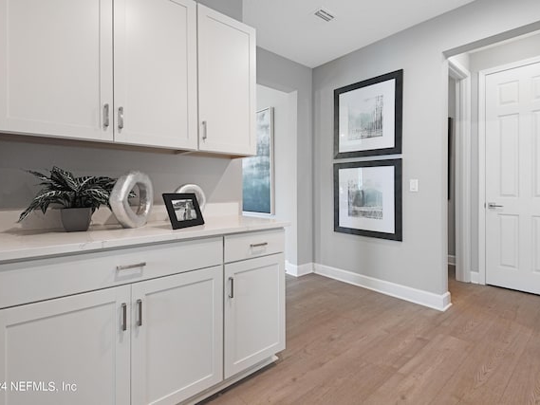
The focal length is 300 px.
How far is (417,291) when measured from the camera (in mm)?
2922

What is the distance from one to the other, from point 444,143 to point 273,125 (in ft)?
7.16

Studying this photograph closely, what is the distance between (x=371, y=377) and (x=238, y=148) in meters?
1.62

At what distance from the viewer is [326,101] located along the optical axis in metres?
3.77

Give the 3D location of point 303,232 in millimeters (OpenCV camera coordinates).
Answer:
(429, 391, 3906)

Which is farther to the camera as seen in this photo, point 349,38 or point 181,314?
point 349,38

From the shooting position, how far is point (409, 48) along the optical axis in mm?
2928

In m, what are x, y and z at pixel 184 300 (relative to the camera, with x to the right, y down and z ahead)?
(-0.40, 0.46, 1.44)

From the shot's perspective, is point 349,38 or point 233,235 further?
point 349,38

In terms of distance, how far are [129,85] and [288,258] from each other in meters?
2.94

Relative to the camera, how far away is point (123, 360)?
1.26 m

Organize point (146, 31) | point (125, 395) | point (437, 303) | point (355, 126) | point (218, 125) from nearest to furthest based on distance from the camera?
point (125, 395)
point (146, 31)
point (218, 125)
point (437, 303)
point (355, 126)

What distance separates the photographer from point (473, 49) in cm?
260

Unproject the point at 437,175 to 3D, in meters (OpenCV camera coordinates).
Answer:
(1.52, -0.24, 2.74)

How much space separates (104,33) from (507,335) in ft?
10.6

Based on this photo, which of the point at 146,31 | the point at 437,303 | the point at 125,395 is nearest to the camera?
the point at 125,395

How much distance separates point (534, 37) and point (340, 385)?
151 inches

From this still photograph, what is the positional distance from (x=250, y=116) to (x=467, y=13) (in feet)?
6.87

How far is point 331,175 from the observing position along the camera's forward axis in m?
3.74

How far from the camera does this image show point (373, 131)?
10.6ft

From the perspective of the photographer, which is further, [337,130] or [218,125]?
[337,130]

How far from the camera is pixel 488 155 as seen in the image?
10.9ft

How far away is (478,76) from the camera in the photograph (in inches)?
134
